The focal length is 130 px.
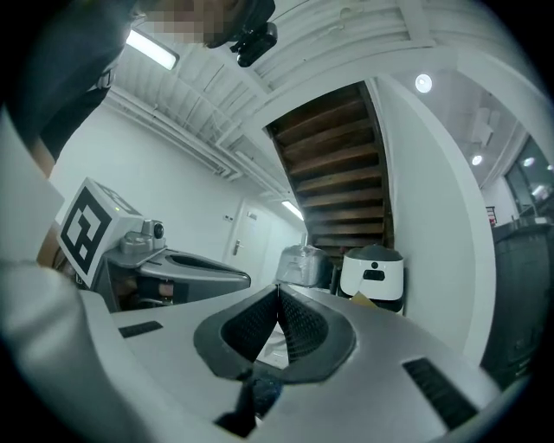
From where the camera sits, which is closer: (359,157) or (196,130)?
(359,157)

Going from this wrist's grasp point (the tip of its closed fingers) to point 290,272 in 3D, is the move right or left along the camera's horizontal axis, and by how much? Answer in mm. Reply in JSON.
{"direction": "right", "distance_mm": 142}

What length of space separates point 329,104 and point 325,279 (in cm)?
192.8

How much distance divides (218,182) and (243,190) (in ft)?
1.950

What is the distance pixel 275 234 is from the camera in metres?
3.522

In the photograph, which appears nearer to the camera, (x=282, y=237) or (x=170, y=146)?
(x=170, y=146)

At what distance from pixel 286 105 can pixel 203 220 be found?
2092mm

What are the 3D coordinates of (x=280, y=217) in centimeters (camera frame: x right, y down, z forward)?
(10.0, -10.8, 372.4)

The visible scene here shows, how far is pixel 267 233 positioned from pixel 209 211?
1.503 metres

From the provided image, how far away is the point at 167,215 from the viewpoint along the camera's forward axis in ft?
5.487

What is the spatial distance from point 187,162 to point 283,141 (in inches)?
65.28

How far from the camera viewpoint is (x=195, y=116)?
149.7 centimetres

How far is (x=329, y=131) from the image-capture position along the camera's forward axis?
1292 mm

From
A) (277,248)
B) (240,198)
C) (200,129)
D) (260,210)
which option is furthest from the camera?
(277,248)

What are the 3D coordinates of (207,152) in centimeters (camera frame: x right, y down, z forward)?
(-112.7, -110.9, 183.2)

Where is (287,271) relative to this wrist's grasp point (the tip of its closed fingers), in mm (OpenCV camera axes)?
(117, 473, 1225)

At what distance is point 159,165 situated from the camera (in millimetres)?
1556

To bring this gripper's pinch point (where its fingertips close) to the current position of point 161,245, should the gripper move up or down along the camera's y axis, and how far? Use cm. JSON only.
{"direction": "up", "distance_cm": 2.3}

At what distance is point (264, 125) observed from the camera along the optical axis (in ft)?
4.580

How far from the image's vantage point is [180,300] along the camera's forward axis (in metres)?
0.091

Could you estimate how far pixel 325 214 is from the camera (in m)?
1.958

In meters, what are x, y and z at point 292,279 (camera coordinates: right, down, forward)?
(0.150, 0.594, 1.264)

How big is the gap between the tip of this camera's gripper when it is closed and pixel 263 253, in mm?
3139

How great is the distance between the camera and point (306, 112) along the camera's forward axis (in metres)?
1.283

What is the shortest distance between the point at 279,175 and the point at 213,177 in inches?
50.01

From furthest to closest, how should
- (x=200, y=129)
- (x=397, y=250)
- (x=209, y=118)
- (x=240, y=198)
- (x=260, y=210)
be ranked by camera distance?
(x=260, y=210) > (x=240, y=198) > (x=200, y=129) > (x=209, y=118) > (x=397, y=250)
